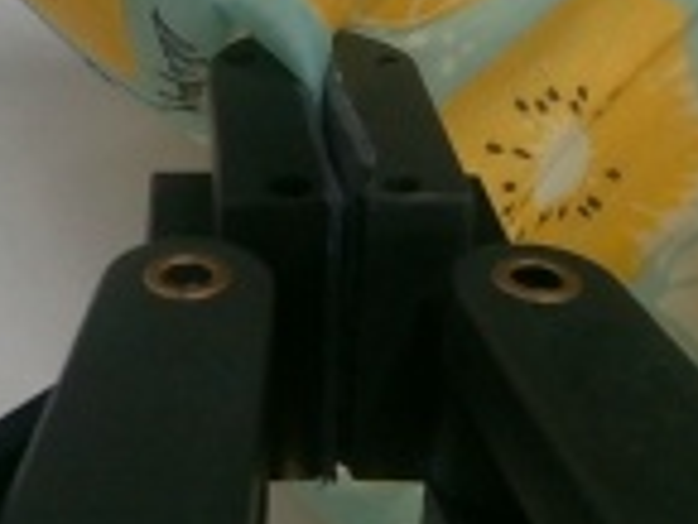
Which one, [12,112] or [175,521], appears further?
[12,112]

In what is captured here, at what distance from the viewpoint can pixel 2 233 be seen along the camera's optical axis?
203 mm

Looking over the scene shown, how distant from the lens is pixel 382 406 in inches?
3.60

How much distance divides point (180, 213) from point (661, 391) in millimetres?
45

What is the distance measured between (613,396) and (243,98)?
0.048 m

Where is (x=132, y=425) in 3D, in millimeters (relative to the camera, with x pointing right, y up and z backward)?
(-13, -10, -63)

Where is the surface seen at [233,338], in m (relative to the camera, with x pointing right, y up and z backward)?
(-0.008, -0.005, -0.072)

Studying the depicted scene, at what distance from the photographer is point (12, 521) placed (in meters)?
0.056

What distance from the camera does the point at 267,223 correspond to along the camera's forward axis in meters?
0.086

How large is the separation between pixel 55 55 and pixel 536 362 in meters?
0.176

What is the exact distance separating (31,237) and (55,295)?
1.3cm

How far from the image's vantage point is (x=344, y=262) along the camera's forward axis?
0.091 metres

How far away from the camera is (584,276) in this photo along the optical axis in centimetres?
8.1

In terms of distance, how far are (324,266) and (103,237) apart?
5.20 inches

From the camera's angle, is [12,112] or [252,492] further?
[12,112]

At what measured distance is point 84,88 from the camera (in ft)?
0.725

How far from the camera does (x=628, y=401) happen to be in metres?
0.068

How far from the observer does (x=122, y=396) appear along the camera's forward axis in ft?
0.215

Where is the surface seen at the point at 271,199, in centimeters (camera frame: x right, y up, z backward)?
(-0.7, 0.5, -8.6)
